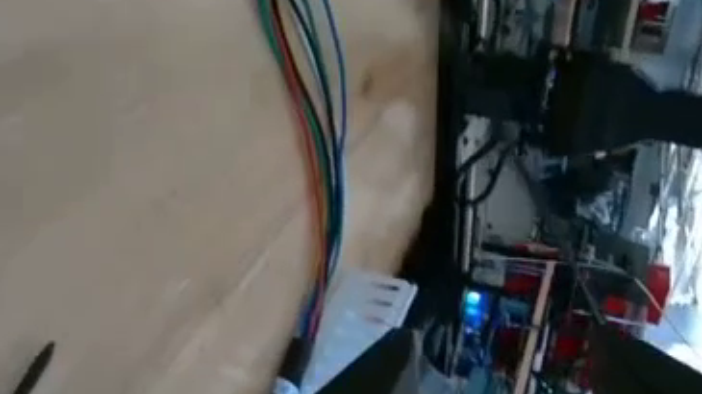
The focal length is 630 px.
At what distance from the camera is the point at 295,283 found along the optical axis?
33.9 centimetres

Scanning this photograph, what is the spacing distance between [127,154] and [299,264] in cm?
14.8

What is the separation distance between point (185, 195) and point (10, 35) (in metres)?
0.084

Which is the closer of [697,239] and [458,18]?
[458,18]

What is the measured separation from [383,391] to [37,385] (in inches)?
5.78

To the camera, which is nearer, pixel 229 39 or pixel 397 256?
pixel 229 39

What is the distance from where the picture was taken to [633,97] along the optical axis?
0.481 metres

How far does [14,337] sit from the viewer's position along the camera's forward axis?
0.178 metres

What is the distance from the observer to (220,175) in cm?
25.5

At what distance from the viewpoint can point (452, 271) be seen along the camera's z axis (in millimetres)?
608

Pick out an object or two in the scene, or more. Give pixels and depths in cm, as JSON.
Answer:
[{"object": "table", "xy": [99, 218], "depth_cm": 20.0}]

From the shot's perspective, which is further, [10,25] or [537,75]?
[537,75]

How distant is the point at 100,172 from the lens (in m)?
0.196

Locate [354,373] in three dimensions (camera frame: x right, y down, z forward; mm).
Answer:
(1, 24, 83)

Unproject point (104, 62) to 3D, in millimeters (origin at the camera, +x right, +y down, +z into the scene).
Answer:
(-68, -37, 191)

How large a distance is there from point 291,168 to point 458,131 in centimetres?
29.3

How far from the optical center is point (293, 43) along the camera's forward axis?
289 mm

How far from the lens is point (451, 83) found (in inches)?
21.41
